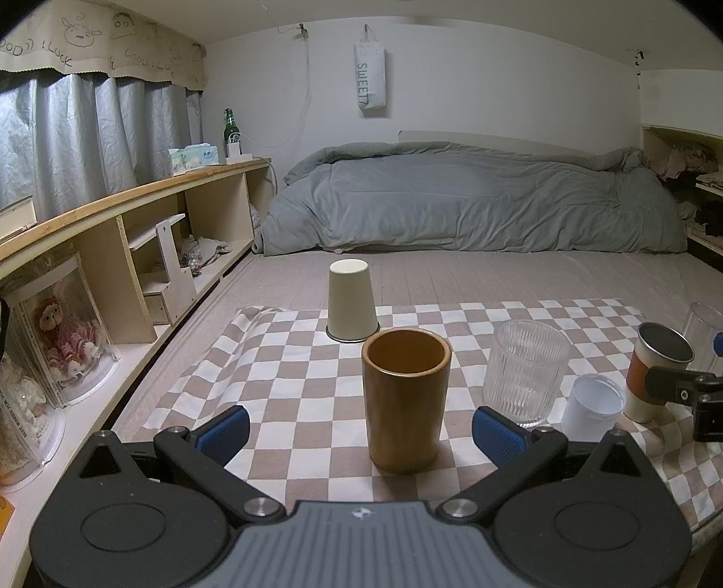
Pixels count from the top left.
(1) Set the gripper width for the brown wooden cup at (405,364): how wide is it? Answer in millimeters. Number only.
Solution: 65
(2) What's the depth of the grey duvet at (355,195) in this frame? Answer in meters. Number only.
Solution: 1.055
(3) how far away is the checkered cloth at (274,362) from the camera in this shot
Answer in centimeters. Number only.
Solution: 45.4
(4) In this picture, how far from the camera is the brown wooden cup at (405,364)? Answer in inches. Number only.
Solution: 11.6
